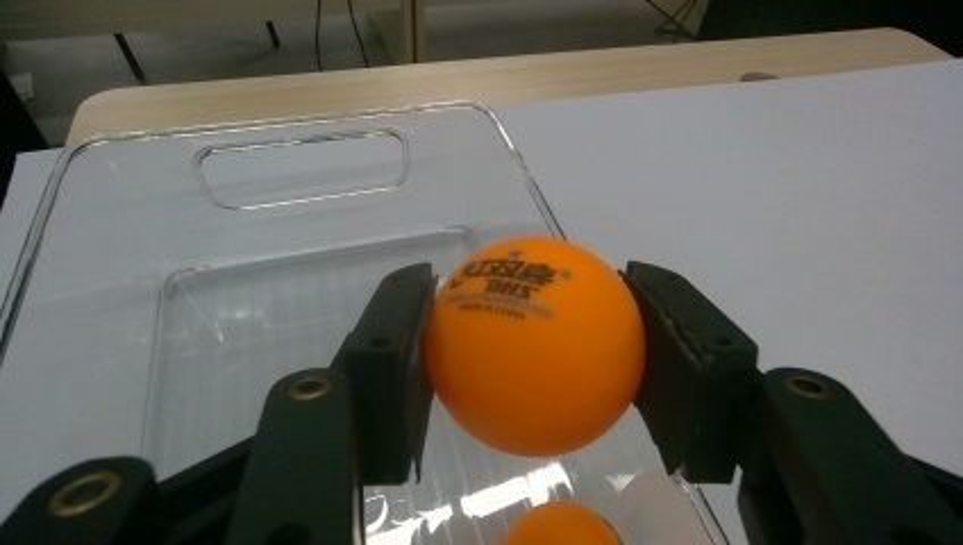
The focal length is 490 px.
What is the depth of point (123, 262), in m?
0.24
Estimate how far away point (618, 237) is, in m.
0.28
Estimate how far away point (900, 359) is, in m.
0.24
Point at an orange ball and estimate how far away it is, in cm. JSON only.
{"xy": [559, 523], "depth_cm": 14.2}
